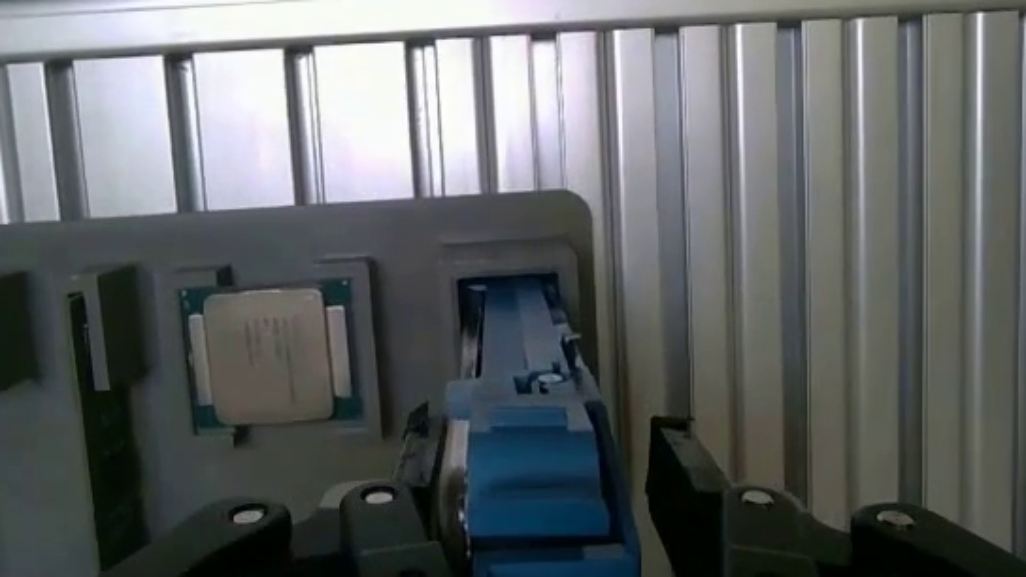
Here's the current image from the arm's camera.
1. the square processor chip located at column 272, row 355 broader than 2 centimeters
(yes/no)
yes
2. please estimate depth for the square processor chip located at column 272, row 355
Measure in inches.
approximately 9.0 inches
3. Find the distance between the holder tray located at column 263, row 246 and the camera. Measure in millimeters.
approximately 238 millimeters
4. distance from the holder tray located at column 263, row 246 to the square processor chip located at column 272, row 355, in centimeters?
approximately 3.5 centimeters
